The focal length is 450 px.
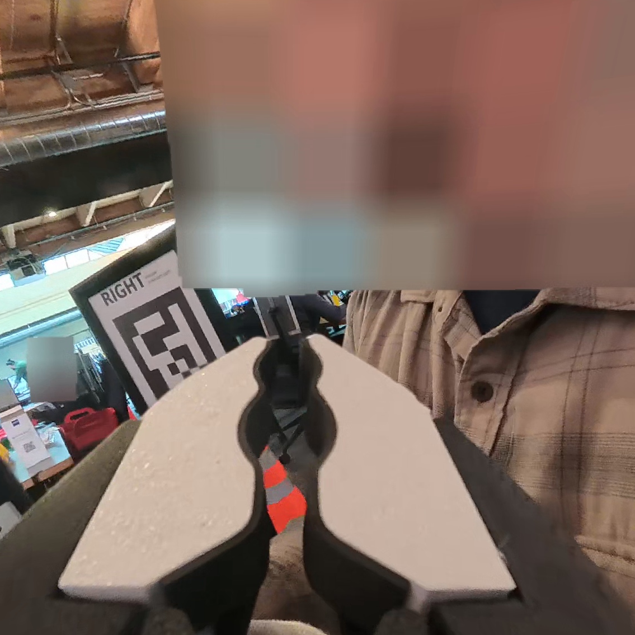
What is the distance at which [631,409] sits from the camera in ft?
0.630

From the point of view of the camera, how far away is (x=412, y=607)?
0.058 metres

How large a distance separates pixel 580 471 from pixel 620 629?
0.560 ft

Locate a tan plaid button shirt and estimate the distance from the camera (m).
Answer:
(624, 452), 0.190 m

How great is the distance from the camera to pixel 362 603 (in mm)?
64

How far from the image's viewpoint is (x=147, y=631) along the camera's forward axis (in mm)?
51

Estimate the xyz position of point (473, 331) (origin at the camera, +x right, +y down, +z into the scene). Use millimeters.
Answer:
(97, 13, 294)

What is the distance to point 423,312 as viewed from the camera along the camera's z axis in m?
0.338

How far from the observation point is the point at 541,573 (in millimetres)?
62

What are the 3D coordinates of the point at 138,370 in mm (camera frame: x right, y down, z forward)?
(-288, 92, 694)

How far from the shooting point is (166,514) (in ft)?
0.223

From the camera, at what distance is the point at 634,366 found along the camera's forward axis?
0.197m
